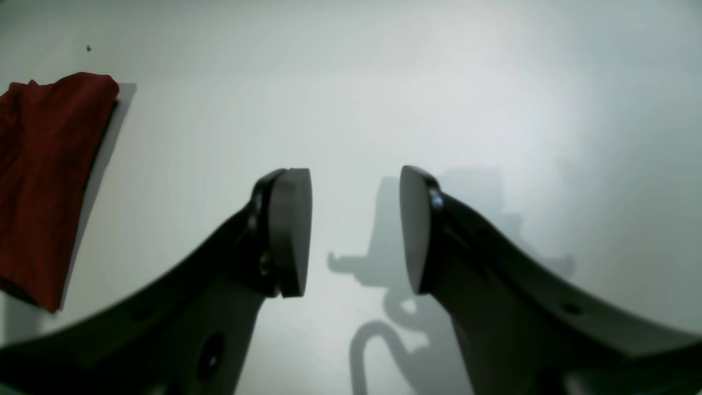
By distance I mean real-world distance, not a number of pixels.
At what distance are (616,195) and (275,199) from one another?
11.35 inches

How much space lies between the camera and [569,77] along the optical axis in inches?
10.76

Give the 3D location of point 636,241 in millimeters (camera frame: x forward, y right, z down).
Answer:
(236, 226, 35)

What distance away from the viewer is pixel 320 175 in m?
0.268

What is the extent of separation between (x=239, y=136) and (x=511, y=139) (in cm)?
25.0

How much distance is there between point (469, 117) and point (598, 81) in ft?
0.399

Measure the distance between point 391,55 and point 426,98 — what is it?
5.8cm

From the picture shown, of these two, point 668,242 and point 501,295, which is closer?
point 501,295

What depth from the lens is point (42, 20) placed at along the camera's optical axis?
344 mm

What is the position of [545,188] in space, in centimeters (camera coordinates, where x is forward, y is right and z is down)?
(25.1, 16.2, -0.8)

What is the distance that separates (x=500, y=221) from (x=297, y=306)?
0.593 feet

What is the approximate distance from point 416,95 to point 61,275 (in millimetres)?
362

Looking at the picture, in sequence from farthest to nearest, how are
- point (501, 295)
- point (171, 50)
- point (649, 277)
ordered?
point (171, 50)
point (649, 277)
point (501, 295)

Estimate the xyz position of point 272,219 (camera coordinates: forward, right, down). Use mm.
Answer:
(85, -22, 6)

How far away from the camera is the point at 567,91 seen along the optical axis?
270mm

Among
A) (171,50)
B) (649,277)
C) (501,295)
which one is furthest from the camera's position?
(171,50)

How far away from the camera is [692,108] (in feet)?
0.845

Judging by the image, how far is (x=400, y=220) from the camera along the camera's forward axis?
255 mm

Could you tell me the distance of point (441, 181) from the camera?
0.260 m

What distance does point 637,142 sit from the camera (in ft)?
0.834

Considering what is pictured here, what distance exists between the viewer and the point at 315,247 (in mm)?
254

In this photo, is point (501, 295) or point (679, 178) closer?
point (501, 295)
